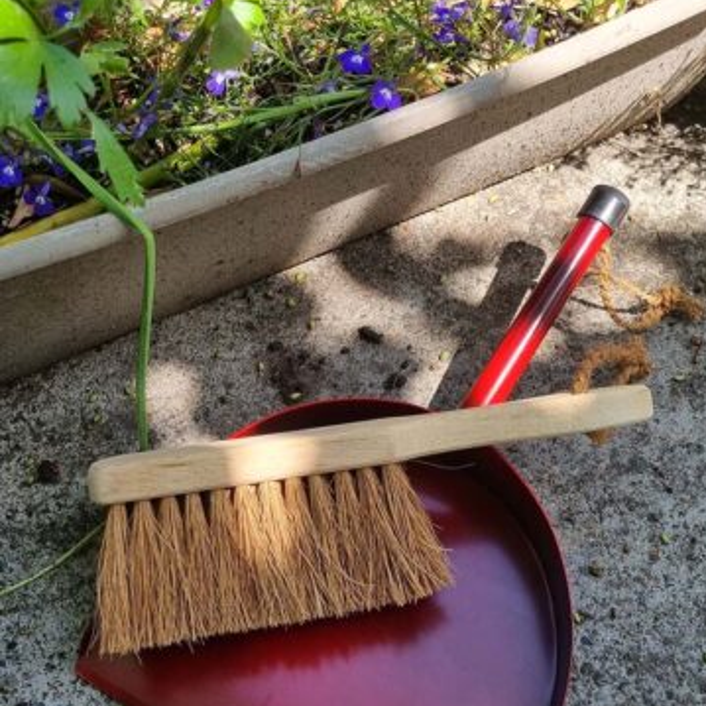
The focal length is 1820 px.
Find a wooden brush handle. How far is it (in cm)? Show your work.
Location: (360, 443)
Edges: (89, 486), (651, 400)
Span in pixels = sqrt((651 - 89)^2 + (486 - 400)^2) = 569 px
Real span: about 27.6 cm
Depth = focal length * real span / span in pixels = 1820 * 27.6 / 569 = 88.3 cm
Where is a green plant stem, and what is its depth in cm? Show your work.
Location: (150, 264)
Edges: (28, 118), (146, 449)
Span in pixels = sqrt((146 - 28)^2 + (449 - 118)^2) = 351 px
Real span: about 16.9 cm
Depth = focal length * real span / span in pixels = 1820 * 16.9 / 351 = 87.6 cm
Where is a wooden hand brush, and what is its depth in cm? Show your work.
Location: (294, 520)
Edges: (101, 583), (651, 406)
Span in pixels = sqrt((651 - 101)^2 + (583 - 406)^2) = 578 px
Real span: about 28.1 cm
Depth = focal length * real span / span in pixels = 1820 * 28.1 / 578 = 88.5 cm
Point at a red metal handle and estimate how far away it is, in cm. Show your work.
Location: (549, 295)
Edges: (480, 404), (616, 191)
Span in pixels = sqrt((616 - 480)^2 + (404 - 191)^2) = 253 px
Real span: about 13.1 cm
Depth = focal length * real span / span in pixels = 1820 * 13.1 / 253 = 94.2 cm
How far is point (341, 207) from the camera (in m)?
1.007
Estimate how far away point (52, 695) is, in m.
0.917
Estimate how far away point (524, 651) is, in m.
0.909
